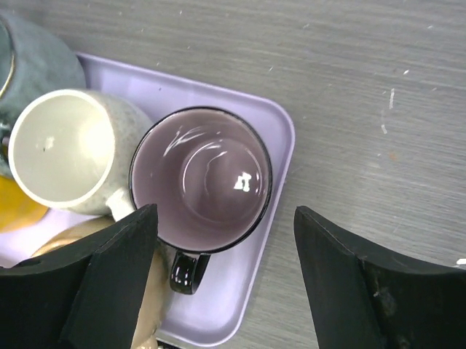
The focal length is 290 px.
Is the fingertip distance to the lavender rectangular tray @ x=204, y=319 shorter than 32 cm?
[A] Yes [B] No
A
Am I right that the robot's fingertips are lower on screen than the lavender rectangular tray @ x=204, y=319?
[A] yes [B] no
B
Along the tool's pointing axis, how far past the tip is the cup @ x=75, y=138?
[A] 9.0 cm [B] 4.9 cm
A
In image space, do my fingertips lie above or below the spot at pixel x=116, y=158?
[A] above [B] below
B
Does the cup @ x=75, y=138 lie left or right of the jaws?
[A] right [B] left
B
